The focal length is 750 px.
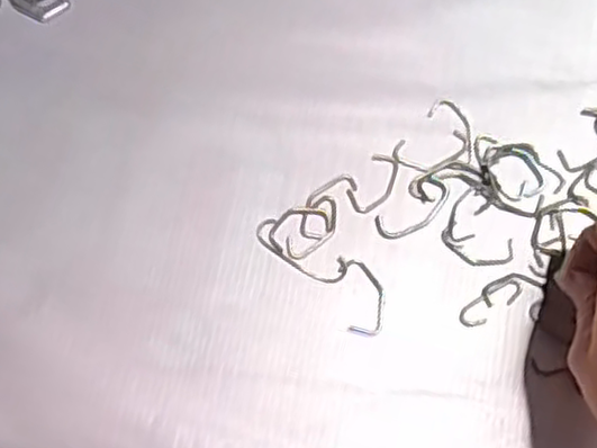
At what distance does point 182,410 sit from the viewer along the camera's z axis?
34.5 cm

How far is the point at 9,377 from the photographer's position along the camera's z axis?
0.344 meters

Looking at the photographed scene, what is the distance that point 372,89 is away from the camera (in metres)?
0.403

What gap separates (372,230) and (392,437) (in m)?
0.101

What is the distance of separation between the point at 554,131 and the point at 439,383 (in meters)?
0.146

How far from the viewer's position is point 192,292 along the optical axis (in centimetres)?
36.4

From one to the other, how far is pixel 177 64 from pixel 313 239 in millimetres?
119

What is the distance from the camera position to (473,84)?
408 mm

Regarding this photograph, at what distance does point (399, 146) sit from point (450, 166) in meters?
0.027

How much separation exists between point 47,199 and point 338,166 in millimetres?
149

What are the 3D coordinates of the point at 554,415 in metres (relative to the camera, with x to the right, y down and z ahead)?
(0.123, 0.094, 0.372)

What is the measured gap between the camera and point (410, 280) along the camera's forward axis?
0.378m

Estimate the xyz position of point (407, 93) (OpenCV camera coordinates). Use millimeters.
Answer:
(55, -66, 403)

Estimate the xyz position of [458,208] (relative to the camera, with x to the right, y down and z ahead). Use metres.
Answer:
(0.079, -0.006, 0.391)

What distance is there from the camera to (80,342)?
0.352 m

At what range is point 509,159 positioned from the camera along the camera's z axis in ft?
1.313

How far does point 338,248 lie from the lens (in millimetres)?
376

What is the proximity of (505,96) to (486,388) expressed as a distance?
15.2 centimetres
